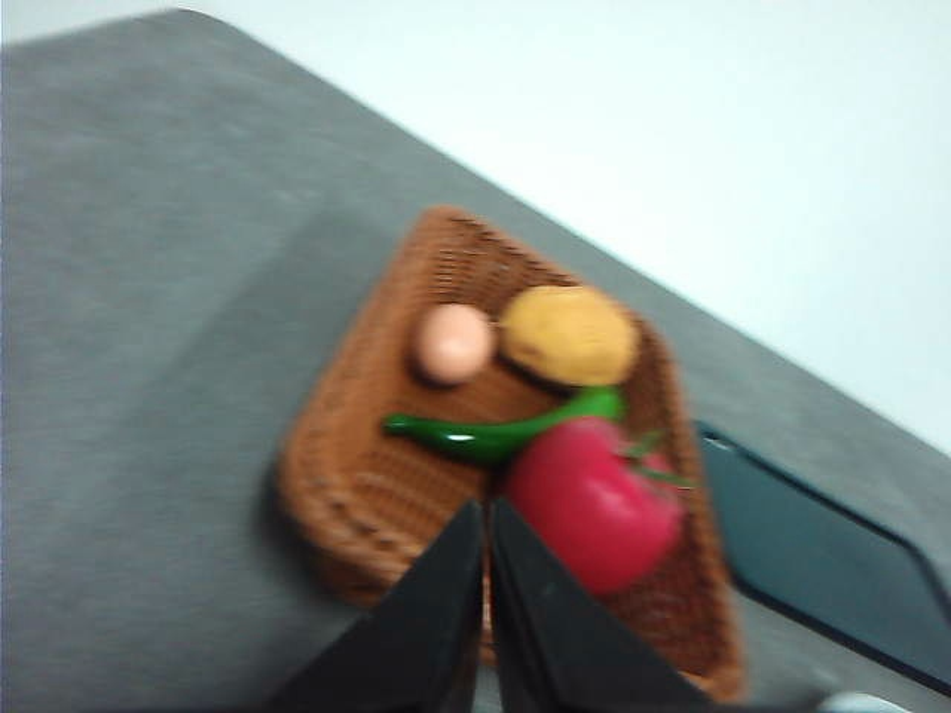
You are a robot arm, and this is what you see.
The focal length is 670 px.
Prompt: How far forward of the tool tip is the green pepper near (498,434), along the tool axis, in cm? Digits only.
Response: 19.9

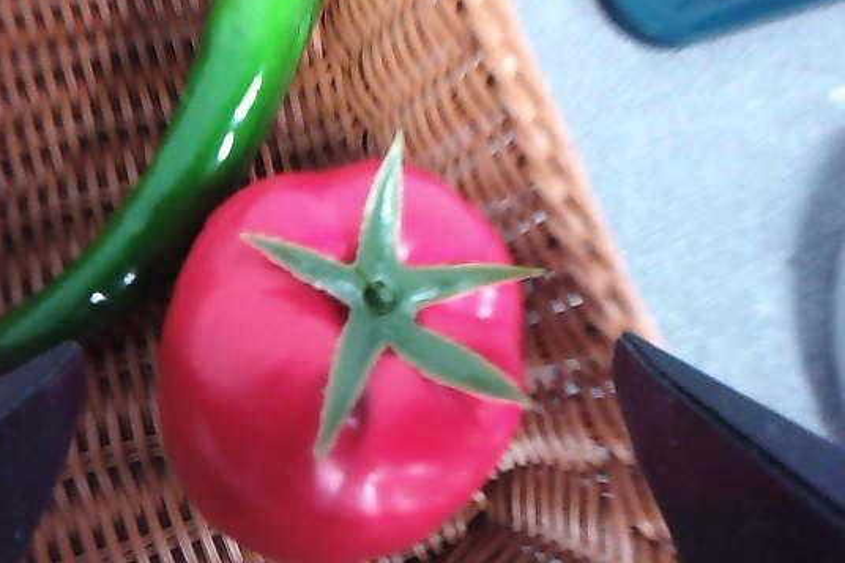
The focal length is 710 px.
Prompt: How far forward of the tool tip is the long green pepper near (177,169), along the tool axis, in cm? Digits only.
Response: 6.3

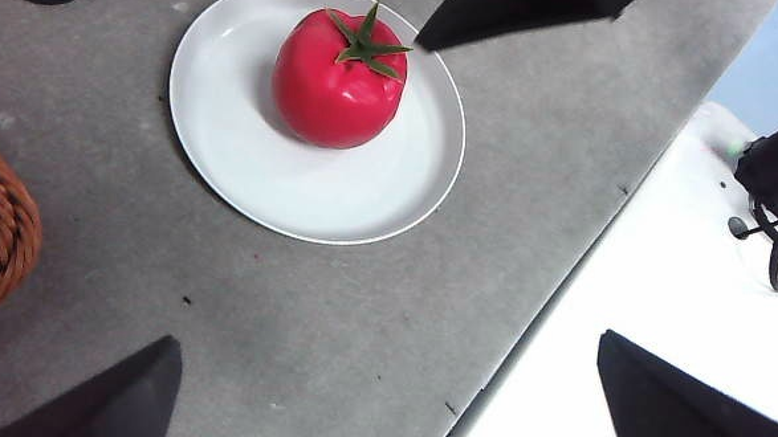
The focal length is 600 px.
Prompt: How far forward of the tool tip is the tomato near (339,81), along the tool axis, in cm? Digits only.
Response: 22.6

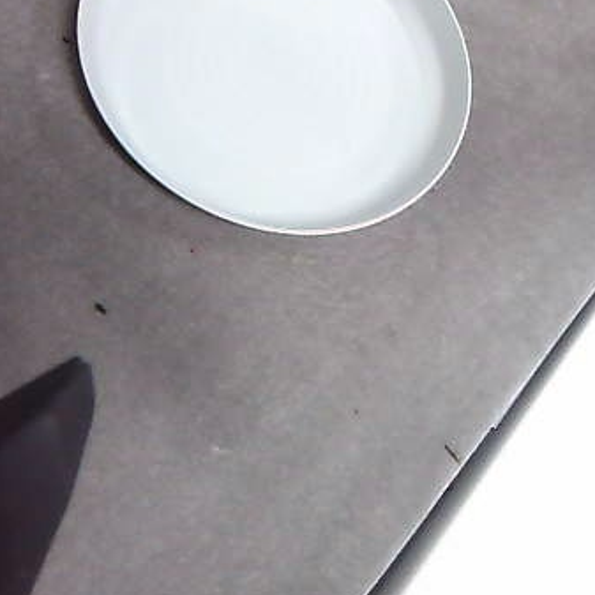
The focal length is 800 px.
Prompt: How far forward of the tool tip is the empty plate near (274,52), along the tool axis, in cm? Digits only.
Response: 28.1

